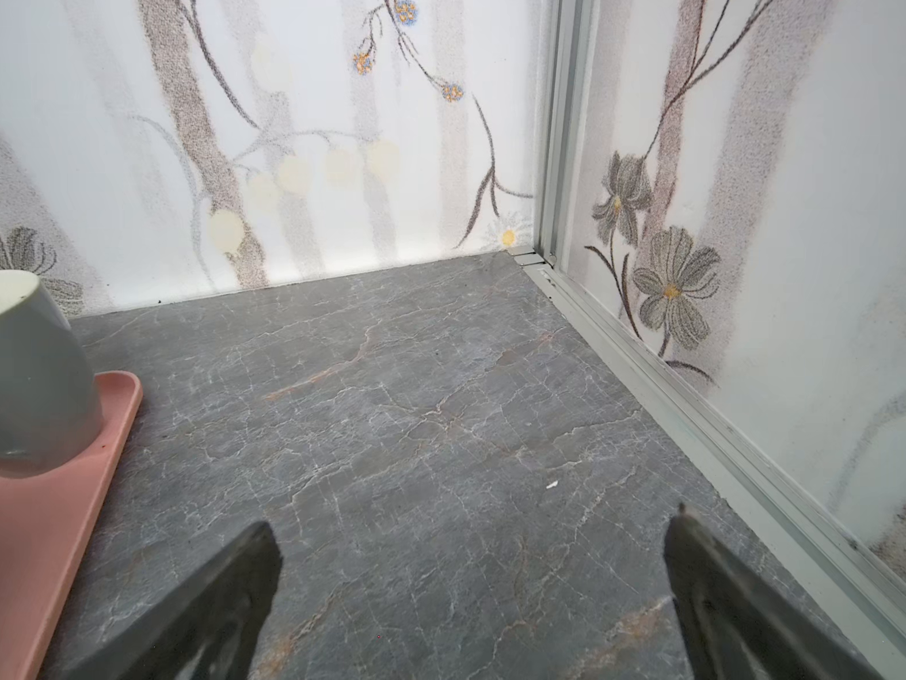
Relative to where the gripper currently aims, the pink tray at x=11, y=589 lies 223mm to the left and 109mm down.
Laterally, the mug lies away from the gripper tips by 253mm to the left.
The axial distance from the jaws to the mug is 109mm.
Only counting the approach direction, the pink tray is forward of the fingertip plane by 56mm.
